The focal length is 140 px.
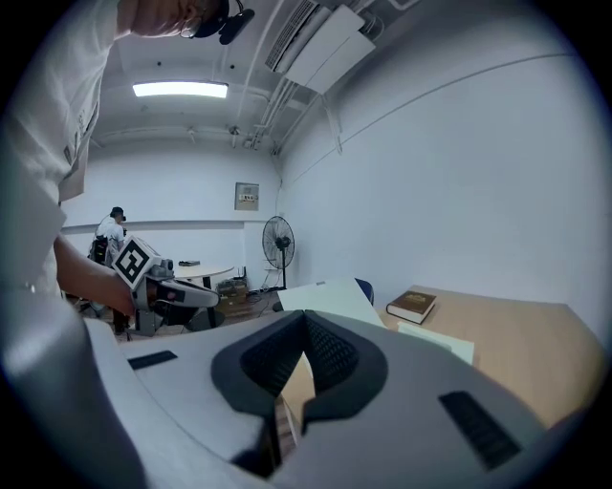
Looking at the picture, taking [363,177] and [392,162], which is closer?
[392,162]

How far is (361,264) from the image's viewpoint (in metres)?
1.260

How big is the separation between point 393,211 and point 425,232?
0.923ft

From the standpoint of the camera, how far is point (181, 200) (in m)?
1.988

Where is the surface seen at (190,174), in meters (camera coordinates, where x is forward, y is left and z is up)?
(2.034, 2.082, 1.221)

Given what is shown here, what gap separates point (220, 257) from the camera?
93.33 inches

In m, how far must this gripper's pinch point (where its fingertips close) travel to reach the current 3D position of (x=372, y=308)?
0.492

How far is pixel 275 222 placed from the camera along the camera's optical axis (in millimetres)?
2203

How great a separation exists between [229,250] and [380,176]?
2553 mm

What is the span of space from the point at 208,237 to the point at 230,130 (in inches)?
71.86

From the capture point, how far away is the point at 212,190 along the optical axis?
225.2cm

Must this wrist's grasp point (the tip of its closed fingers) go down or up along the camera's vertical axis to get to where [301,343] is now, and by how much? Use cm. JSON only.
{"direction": "down", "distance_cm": 2.3}

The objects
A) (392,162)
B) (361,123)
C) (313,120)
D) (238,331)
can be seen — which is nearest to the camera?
(238,331)

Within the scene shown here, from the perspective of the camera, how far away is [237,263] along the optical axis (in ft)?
8.258

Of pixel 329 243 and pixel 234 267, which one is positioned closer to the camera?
pixel 329 243

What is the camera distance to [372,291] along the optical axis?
30.21 inches

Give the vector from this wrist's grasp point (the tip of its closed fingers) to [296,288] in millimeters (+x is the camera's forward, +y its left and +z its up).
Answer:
(345, 25, -98)

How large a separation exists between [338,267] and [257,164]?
2524 millimetres

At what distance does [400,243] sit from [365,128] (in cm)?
109.9

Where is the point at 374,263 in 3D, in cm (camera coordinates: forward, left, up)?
(114.8, -57.0, -17.7)

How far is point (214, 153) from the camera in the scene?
2208 millimetres

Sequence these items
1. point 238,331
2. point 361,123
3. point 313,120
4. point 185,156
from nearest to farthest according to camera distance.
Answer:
point 238,331
point 361,123
point 313,120
point 185,156

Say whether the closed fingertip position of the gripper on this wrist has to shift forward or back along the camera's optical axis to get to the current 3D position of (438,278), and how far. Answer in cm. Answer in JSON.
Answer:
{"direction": "forward", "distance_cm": 60.7}

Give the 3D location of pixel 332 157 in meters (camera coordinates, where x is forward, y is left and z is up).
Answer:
(1.519, -0.294, 0.989)

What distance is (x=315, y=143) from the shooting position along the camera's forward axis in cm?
179.1

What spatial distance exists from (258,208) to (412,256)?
2.561 metres

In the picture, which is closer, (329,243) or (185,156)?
(329,243)
